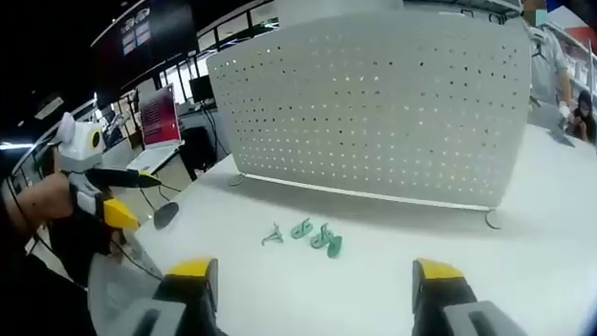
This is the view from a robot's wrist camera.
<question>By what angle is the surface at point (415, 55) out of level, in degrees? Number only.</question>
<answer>90</answer>
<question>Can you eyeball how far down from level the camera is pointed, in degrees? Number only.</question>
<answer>30</answer>
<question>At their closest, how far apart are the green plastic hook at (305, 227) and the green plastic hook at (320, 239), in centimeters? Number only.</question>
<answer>2.2</answer>
